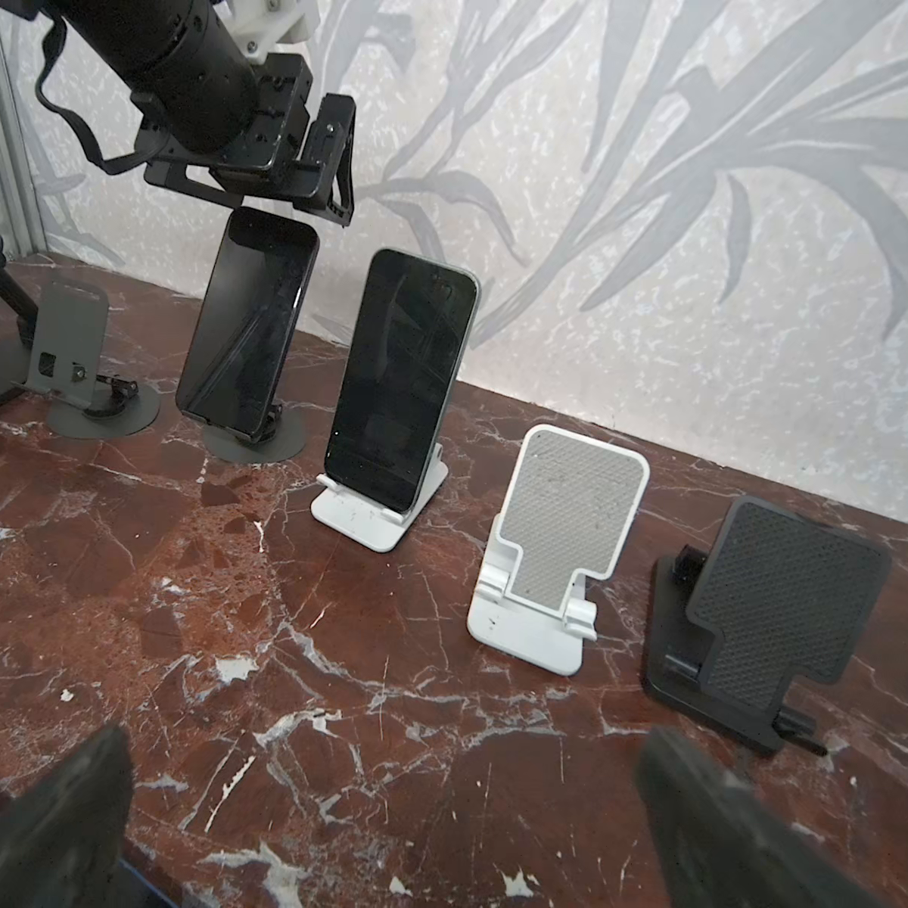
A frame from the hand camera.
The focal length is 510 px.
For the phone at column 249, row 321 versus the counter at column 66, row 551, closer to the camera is the counter.
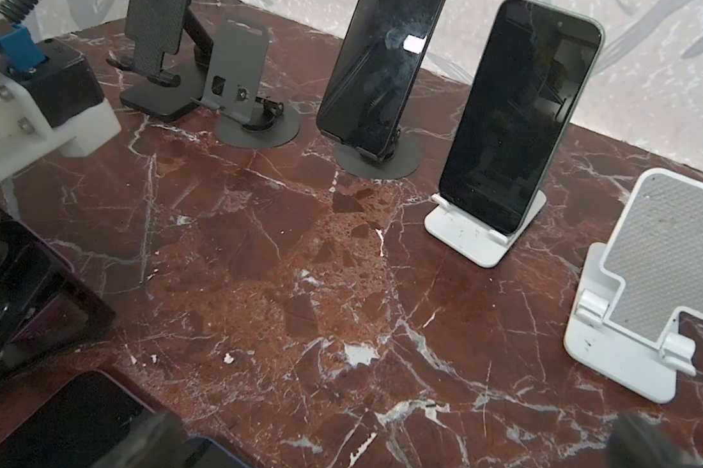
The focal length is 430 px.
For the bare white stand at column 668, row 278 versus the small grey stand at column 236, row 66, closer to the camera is the bare white stand.
